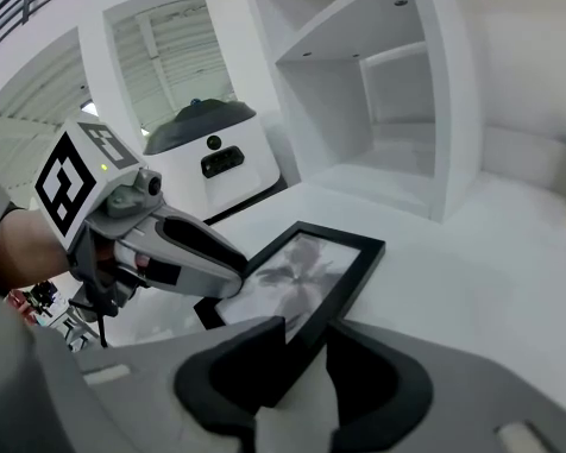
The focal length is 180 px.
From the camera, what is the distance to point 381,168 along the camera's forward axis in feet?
0.98

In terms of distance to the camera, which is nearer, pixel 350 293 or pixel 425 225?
pixel 350 293

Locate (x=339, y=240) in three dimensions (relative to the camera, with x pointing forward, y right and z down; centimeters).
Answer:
(16.2, 5.3, 1.3)

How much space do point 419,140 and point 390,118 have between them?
9.6cm

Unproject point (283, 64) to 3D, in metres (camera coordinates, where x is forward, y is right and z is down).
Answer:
(0.265, -0.007, -0.296)

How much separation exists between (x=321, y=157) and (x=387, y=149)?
0.593ft

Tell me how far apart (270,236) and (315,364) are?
0.17m

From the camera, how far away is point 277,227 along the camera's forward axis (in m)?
0.27

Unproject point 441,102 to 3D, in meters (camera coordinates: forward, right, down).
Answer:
(0.099, 0.129, -0.106)

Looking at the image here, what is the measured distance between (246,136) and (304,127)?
43.4cm

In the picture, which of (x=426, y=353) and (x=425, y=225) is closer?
(x=426, y=353)

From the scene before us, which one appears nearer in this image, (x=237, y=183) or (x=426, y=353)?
(x=426, y=353)

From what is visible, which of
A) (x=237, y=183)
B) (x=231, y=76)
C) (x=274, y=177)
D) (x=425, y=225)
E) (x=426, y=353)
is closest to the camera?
(x=426, y=353)

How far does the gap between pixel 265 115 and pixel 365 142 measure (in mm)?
751

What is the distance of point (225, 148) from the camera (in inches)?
25.62

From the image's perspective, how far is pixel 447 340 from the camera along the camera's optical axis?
0.07 metres

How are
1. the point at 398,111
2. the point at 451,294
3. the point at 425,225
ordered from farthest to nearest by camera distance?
1. the point at 398,111
2. the point at 425,225
3. the point at 451,294

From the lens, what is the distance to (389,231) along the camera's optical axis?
179 millimetres

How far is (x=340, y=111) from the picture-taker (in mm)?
350

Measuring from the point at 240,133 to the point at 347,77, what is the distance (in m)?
0.47

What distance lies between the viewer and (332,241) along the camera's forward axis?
0.554 feet

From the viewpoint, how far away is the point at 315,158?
14.63 inches

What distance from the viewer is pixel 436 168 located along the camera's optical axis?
0.436 ft
